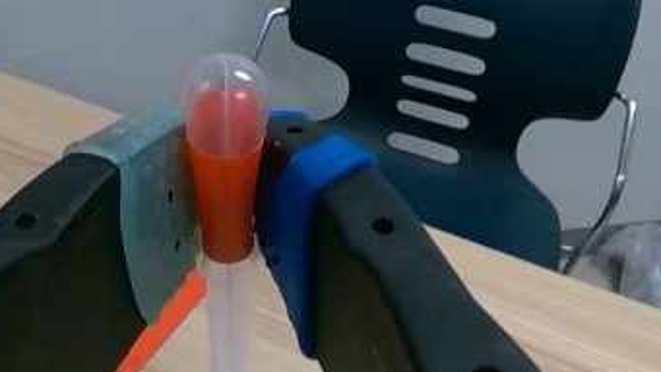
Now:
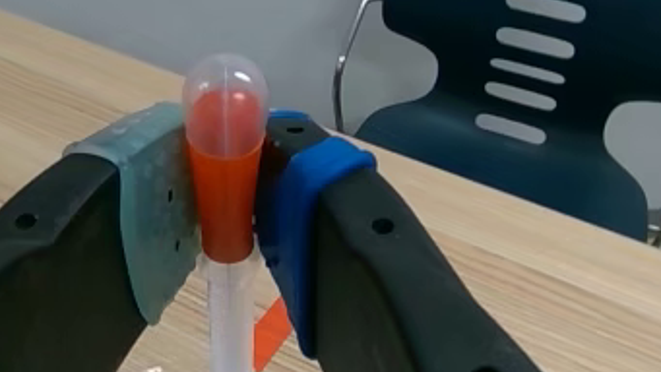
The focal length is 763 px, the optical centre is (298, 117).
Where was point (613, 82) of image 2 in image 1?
[524, 99]
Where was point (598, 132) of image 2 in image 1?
[510, 151]
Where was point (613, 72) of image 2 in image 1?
[523, 89]
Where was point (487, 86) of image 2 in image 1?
[399, 104]
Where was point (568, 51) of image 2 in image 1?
[479, 67]
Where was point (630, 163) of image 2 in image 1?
[543, 182]
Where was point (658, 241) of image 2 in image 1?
[571, 262]
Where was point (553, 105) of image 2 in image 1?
[465, 123]
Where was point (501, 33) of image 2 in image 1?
[410, 49]
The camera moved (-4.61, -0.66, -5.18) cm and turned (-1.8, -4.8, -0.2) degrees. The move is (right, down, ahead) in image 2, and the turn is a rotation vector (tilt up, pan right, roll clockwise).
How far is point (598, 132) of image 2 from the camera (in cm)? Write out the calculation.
Match in image 1: (510, 151)
Lens distortion: small
With the camera's turn undone = (510, 151) rotated by (1.8, 4.8, 0.2) degrees = (580, 128)
Shift in x = 580 − 598 = -18 px
Pixels from centre = 580 − 298 = 282 px
Depth = (focal length × move right − pixels from centre × move ahead) / shift = (763 × (-4.61) − 282 × (-5.18)) / (-18) = (-3517.43 − (-1460.76)) / (-18) = -2056.67 / (-18) = 114.3 cm
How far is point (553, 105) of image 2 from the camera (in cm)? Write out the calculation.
Match in image 1: (465, 123)
Lens distortion: small
With the camera's turn undone = (465, 123) rotated by (1.8, 4.8, 0.2) degrees = (533, 100)
Shift in x = 533 − 553 = -20 px
Pixels from centre = 533 − 298 = 235 px
Depth = (focal length × move right − pixels from centre × move ahead) / shift = (763 × (-4.61) − 235 × (-5.18)) / (-20) = (-3517.43 − (-1217.3)) / (-20) = -2300.13 / (-20) = 115.0 cm
